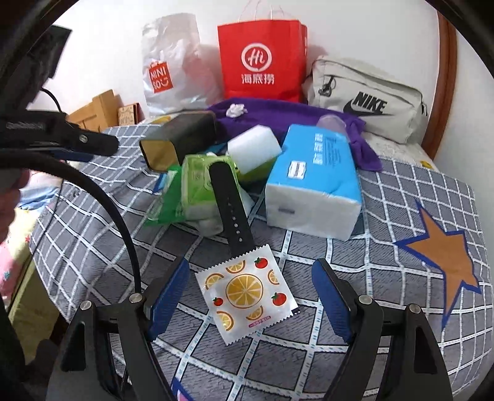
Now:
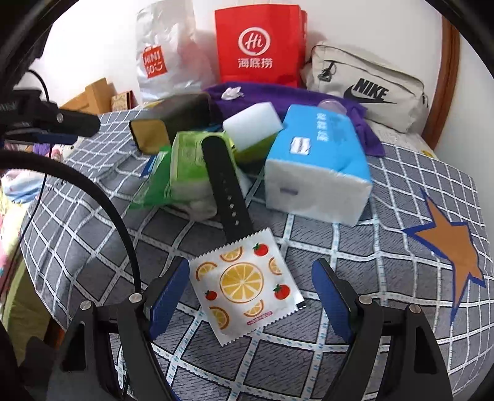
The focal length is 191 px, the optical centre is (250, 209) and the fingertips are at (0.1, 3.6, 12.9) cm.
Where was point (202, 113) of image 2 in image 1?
[208, 133]
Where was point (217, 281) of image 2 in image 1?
[223, 289]
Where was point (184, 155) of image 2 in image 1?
[193, 177]
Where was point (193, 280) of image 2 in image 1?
[203, 288]
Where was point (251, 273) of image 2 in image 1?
[253, 283]
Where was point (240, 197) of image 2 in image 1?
[243, 216]
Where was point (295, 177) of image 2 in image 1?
[292, 199]
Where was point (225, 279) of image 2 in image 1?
[230, 288]
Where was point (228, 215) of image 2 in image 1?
[233, 232]
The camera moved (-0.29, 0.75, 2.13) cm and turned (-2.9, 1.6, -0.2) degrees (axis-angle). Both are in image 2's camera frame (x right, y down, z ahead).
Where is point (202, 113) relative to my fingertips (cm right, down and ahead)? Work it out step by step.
Match in image 1: (208, 133)
Lens distortion: too large to triangulate
Estimated depth: about 27.0 cm
Right of the camera: about -7.8 cm
Down from the camera: about -15.4 cm
Offset = (right, down, depth) - fingertips = (-7.8, -15.4, 27.0) - (0.1, 3.6, 12.9) = (-7.9, -19.0, 14.1) cm
If I closed now, would that point be between the fingertips? no
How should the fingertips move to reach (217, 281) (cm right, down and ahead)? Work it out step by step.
Match in image 1: (223, 289)
Lens distortion: small
With the camera's turn undone = (223, 289) rotated by (2.9, -1.6, 0.2) degrees = (218, 278)
Parallax in y = 278 - 281 = -3 px, too small to triangulate
Estimated depth: about 12.0 cm
Right of the camera: about -2.2 cm
Down from the camera: about 4.8 cm
Offset = (right, down, depth) - fingertips = (-2.2, 4.8, 12.0) - (0.1, 3.6, 12.9) = (-2.3, 1.2, -0.9) cm
If I closed now, would that point be between the fingertips? maybe
